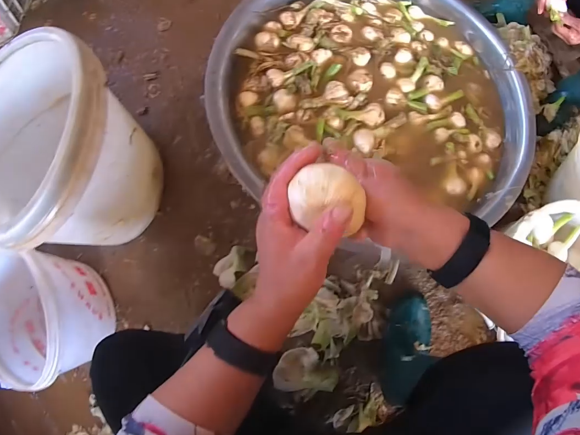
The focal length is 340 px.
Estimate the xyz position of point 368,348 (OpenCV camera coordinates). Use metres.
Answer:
(0.155, 0.277, 0.658)

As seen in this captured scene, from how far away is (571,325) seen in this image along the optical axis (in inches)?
8.02

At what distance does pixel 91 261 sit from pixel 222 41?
1.820 feet

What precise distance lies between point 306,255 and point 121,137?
0.375 m

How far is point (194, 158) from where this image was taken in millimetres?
705

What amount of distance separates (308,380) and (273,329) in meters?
0.437

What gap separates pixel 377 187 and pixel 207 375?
0.671 feet

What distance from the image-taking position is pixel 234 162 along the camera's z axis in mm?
528

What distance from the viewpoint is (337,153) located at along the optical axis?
290mm

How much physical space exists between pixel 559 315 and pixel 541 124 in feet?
2.281

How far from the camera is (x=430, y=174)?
0.601 metres

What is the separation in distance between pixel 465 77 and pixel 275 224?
625 mm

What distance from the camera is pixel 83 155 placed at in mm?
344

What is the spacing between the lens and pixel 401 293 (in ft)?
2.113

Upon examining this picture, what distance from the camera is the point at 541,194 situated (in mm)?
659

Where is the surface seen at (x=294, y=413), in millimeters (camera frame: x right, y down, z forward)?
(-6, 407, 621)

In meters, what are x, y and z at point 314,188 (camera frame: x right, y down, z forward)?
(0.017, -0.021, 0.245)

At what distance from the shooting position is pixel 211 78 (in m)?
0.565
